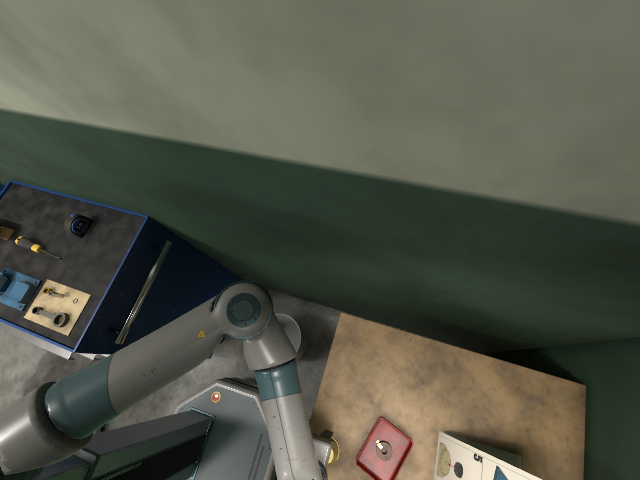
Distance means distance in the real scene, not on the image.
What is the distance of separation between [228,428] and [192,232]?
37.20 inches

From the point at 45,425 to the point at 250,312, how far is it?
0.320 metres

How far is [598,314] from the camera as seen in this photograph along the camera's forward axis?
62.5 cm

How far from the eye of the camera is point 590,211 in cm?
35.0

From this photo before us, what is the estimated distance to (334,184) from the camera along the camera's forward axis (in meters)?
0.472

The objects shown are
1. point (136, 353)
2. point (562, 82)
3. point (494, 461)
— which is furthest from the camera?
point (494, 461)

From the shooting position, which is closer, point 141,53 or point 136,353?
point 141,53

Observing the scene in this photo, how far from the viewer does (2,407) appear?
1.883 meters

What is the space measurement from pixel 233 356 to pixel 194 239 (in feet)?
2.949

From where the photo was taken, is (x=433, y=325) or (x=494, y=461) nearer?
(x=494, y=461)

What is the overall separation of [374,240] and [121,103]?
1.581 feet

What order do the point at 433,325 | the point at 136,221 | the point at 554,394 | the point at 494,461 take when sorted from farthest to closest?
the point at 433,325 > the point at 136,221 > the point at 554,394 > the point at 494,461

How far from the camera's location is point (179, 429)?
3.889ft

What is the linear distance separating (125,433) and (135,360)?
764 millimetres

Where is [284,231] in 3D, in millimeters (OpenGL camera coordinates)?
(-87, 21, -759)

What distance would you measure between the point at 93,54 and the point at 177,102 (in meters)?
0.099

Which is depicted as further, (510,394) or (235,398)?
(235,398)

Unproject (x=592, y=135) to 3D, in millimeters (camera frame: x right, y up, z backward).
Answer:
(231, 89, -262)

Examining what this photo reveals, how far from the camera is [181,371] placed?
1.687 ft

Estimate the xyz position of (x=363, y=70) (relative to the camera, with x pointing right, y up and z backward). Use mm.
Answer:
(38, 149, -273)

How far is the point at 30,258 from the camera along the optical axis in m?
1.069

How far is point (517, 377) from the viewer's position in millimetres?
825

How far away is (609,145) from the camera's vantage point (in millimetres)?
266
